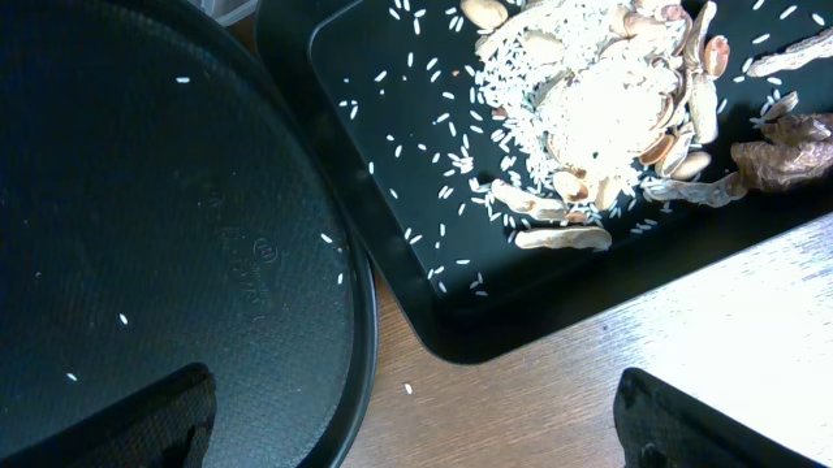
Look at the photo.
fingertips → the black rectangular tray at x=331, y=43: 17.4 cm.
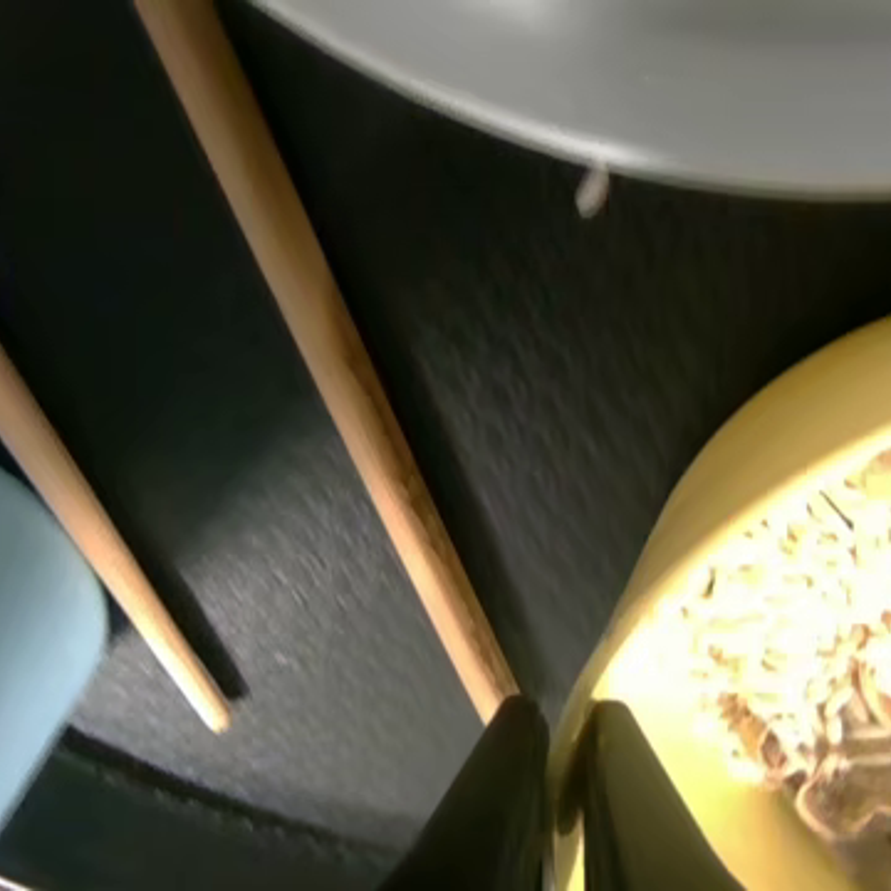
fingertips → the grey-white plate at x=803, y=97: 7.6 cm.
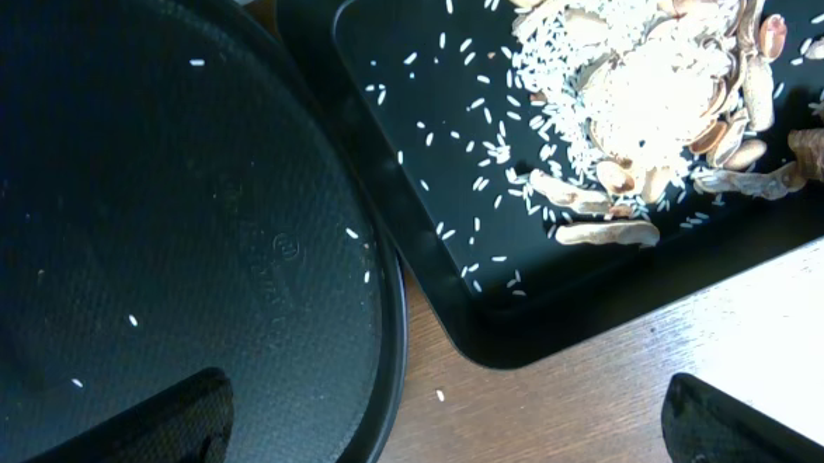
fingertips → the black rectangular tray at x=357, y=20: 17.5 cm.
